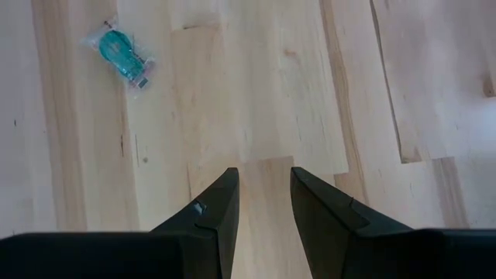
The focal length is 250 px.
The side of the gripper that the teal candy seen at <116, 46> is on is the left.
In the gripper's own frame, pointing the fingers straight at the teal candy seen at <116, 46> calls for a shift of 12 centimeters to the left and 5 centimeters up.
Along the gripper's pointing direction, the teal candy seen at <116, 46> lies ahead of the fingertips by 12 centimeters.
